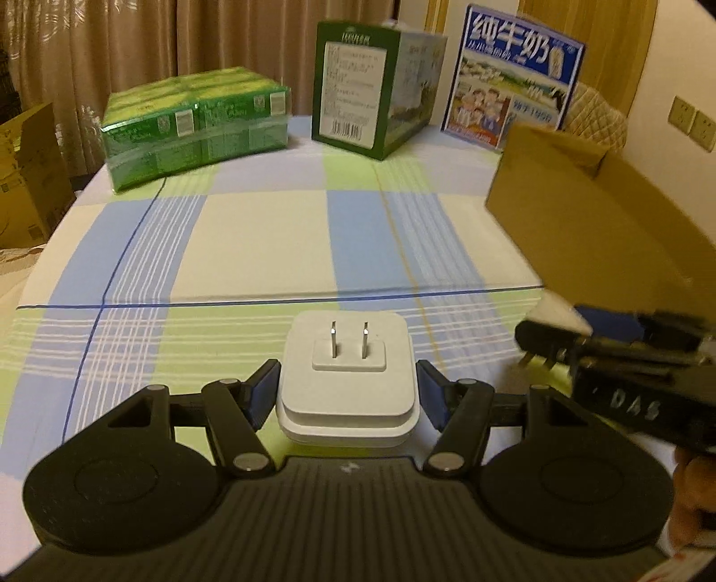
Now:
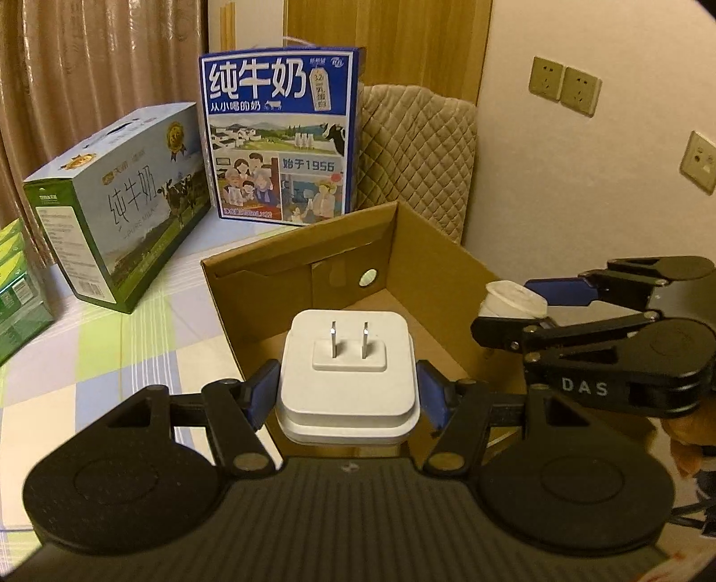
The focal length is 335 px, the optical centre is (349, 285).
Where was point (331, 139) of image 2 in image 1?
[555, 98]
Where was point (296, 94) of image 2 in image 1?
[538, 59]
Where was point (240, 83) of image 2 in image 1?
[498, 35]
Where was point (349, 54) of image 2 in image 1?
[580, 47]
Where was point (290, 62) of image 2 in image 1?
[539, 36]
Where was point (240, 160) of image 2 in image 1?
[479, 90]
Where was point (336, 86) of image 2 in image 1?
[566, 64]
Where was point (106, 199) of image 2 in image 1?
[406, 61]
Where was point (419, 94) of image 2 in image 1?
[595, 96]
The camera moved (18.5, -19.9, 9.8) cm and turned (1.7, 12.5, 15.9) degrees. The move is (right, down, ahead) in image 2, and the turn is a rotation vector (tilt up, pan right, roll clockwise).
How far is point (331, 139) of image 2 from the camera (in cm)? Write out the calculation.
Same point in image 1: (555, 98)
Lens distortion: too large to triangulate
Estimated depth ≈ 42.3 cm
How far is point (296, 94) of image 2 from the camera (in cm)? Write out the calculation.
Same point in image 1: (538, 59)
Lens distortion: too large to triangulate
Estimated depth ≈ 38.4 cm
